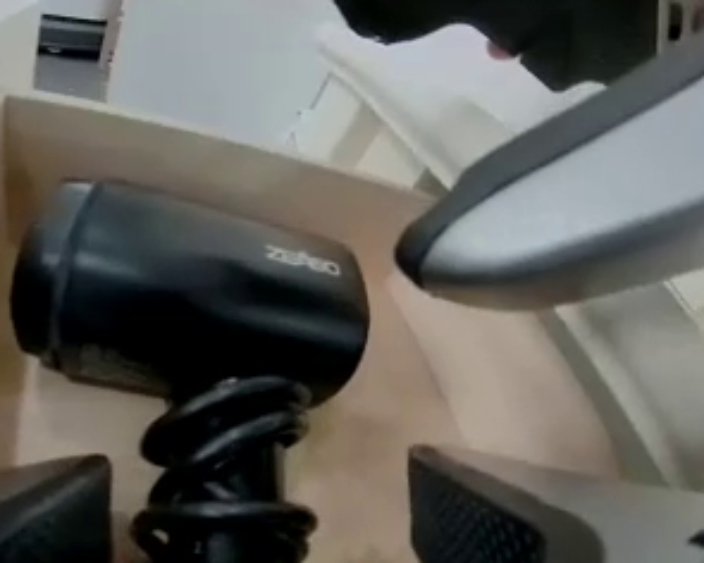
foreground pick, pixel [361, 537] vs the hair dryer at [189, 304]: The hair dryer at [189, 304]
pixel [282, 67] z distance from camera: 89.1 cm
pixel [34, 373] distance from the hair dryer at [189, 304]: 7.6 cm
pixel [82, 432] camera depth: 9.9 cm
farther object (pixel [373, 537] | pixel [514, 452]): Pixel [514, 452]
